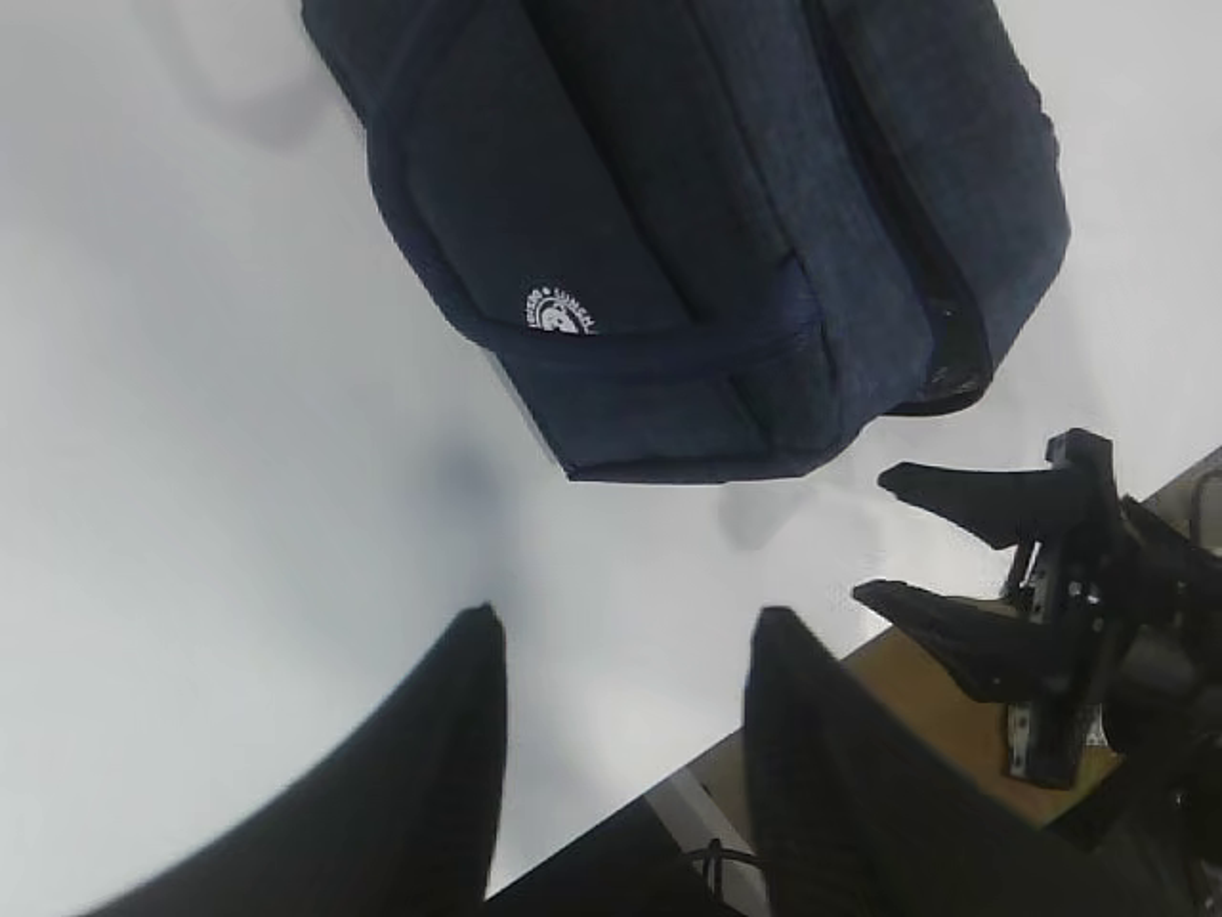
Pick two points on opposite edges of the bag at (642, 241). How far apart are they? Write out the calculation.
Actual span: about 22.7 cm
Endpoints: (398, 241), (1066, 241)
Apparent span = 1066 - 398 = 668 px
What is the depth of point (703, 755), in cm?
46.6
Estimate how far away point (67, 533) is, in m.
0.33
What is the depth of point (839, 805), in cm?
7.7
